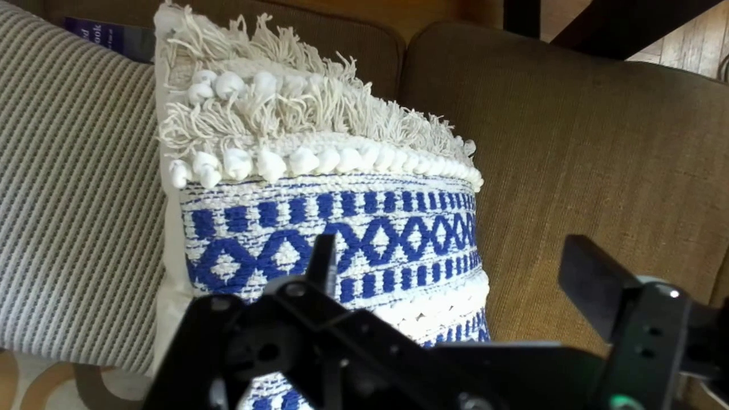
### whats closer to the camera the spot at pixel <234, 193> or the spot at pixel <570, 193>
the spot at pixel <234, 193>

### What depth does the camera see the spot at pixel <237, 115> at? Round it.
roughly 26 cm

### Estimate depth: the spot at pixel <86, 45>. Round it.
roughly 42 cm

### how about the spot at pixel <245, 71>, is it farther than 14 cm from the camera
yes

